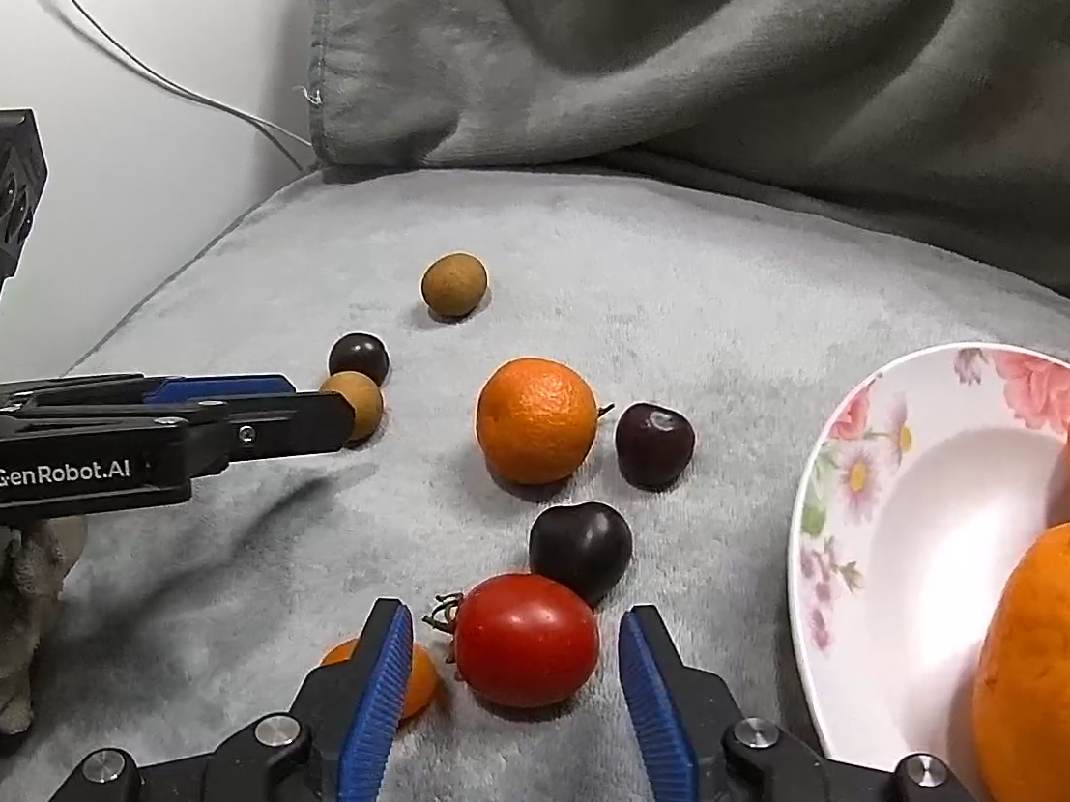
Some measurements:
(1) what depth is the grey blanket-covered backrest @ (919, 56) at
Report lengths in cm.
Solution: 16.7 centimetres
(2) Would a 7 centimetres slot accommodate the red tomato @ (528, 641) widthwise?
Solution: Yes
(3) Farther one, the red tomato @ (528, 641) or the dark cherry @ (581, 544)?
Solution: The dark cherry
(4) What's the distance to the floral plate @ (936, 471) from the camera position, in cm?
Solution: 14.0 centimetres
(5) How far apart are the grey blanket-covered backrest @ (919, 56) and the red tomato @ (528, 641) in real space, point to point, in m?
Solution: 0.286 metres
